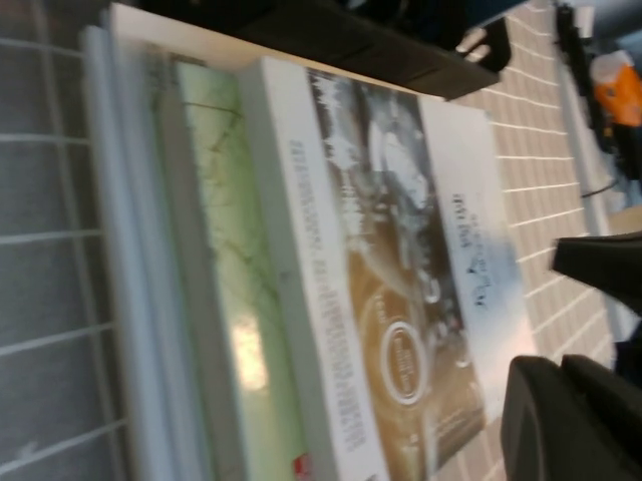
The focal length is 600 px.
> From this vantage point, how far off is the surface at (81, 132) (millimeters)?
Approximately 272 millimeters.
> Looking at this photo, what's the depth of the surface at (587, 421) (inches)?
Around 3.4 inches.
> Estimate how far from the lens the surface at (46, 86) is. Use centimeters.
I'd say 26.6 centimeters.
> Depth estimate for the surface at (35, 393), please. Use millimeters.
About 230 millimeters from the camera.
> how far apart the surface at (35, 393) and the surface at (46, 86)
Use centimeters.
I get 13.1 centimeters.
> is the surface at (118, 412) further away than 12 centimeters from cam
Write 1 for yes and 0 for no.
1
